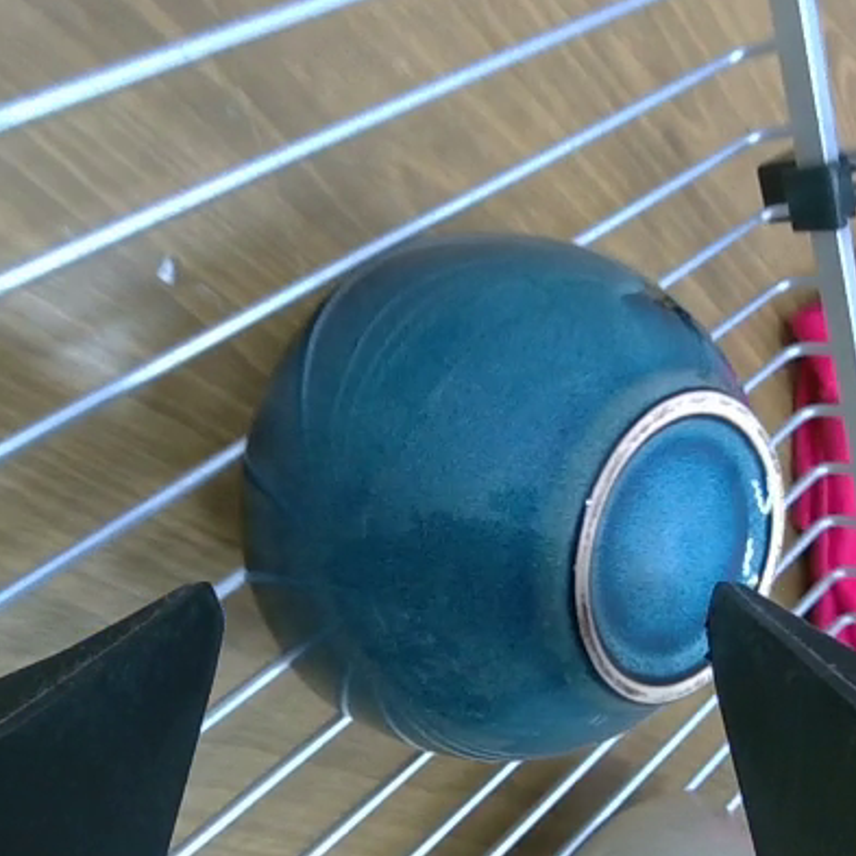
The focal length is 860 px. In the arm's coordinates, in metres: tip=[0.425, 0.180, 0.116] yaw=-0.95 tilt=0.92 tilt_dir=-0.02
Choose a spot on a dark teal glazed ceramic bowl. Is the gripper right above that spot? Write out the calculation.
Dark teal glazed ceramic bowl: at (515, 469)
Where the gripper would land: (458, 603)
Error right in the image ≈ 0.008 m
Error up in the image ≈ 0.024 m
Image right, in the arm's axes = (cos(yaw), sin(yaw)) = (cos(-0.95), sin(-0.95)) = (0.582, -0.813)
Image up, in the arm's axes = (-sin(yaw), cos(yaw)) = (0.813, 0.582)
Move = error right × image right + error up × image up = 0.008 × (0.582, -0.813) + 0.024 × (0.813, 0.582) = (0.024, 0.007) m
New position = tip + move = (0.425, 0.180) + (0.024, 0.007) = (0.449, 0.187) m
Length of the move = √(0.024² + 0.007²) = 0.025 m
Lined up (within 0.02 m)? 0.025 ≥ 0.02, so no
